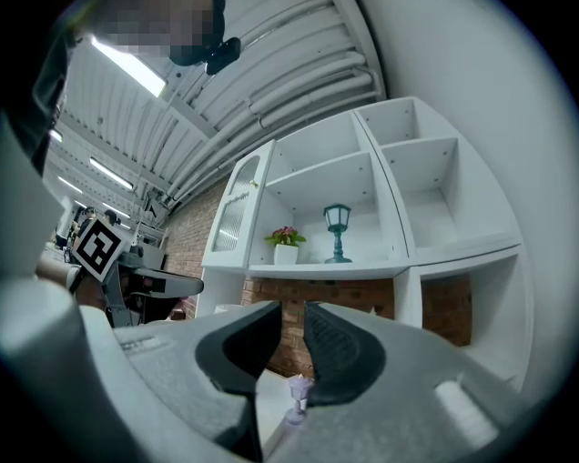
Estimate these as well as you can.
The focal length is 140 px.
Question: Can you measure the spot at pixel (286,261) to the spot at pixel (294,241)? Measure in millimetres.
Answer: 82mm

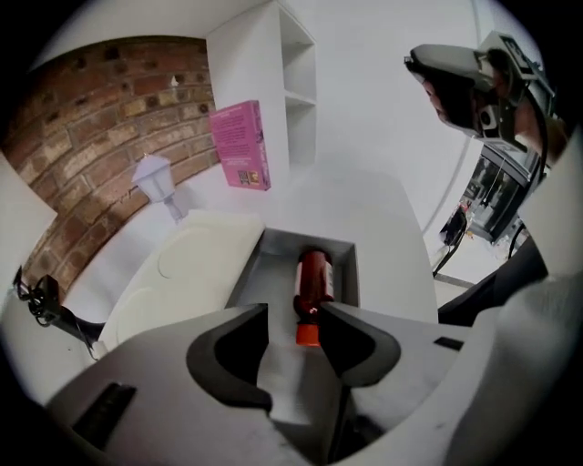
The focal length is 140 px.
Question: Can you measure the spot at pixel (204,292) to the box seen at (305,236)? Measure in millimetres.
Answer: 134mm

